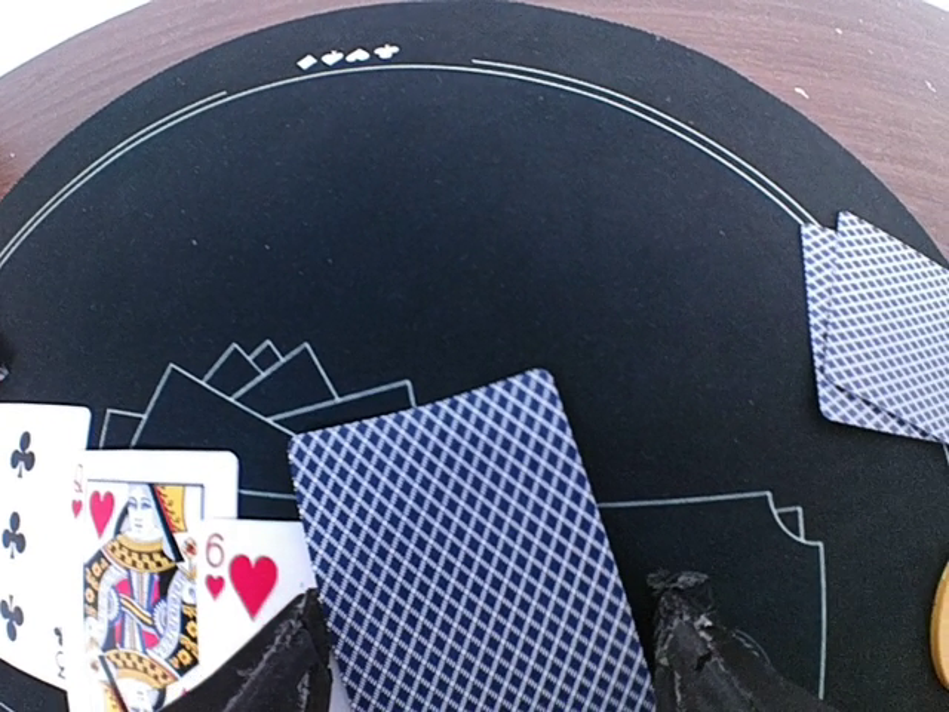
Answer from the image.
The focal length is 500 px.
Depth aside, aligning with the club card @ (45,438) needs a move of 0.14 metres to the left and 0.02 metres up.
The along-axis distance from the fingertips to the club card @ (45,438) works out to 0.03 metres.
